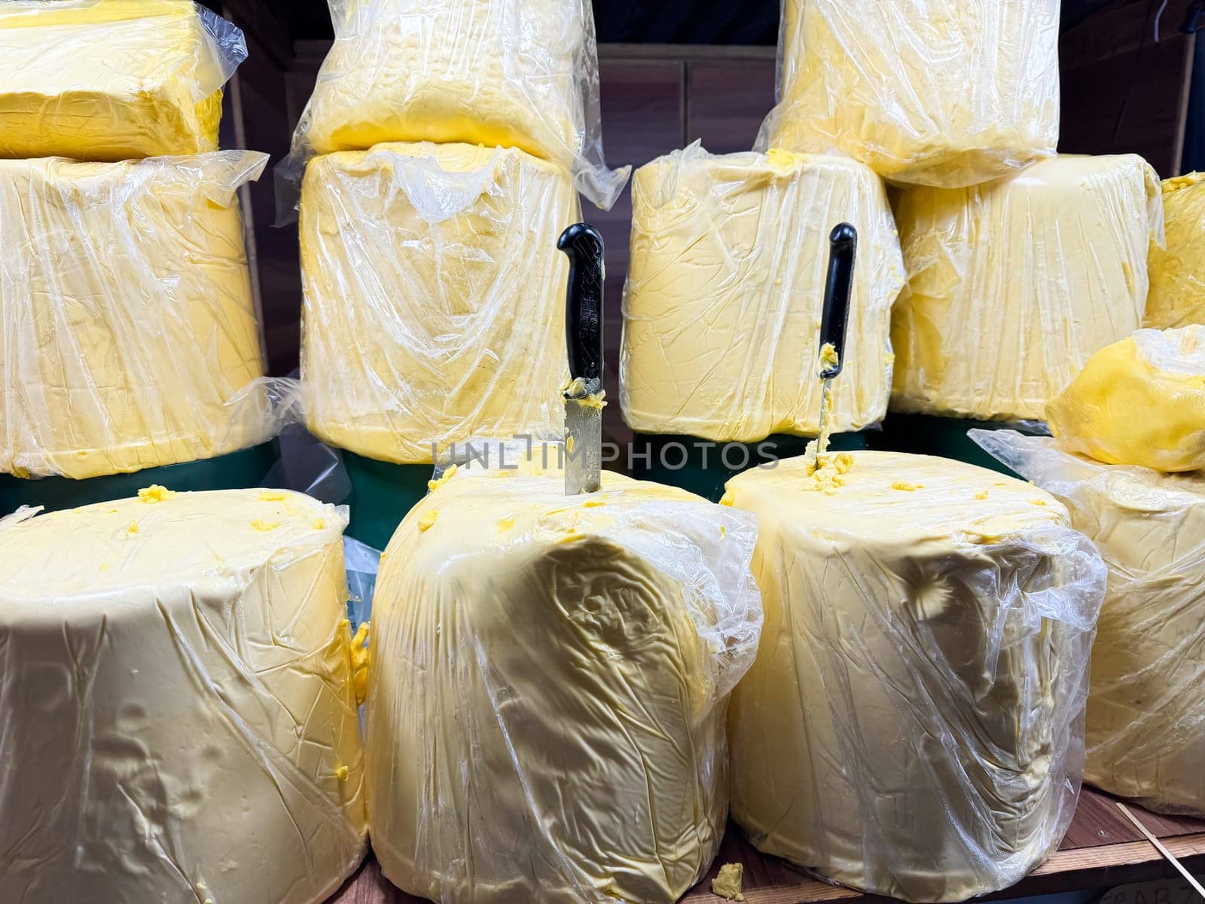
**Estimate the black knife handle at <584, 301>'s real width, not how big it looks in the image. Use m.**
roughly 0.025 meters

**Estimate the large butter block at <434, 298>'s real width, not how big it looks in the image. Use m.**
roughly 0.279 meters

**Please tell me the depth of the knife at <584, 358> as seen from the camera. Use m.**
roughly 0.600 meters

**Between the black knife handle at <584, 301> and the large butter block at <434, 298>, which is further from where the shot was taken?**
the large butter block

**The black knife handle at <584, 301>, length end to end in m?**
roughly 0.111 meters

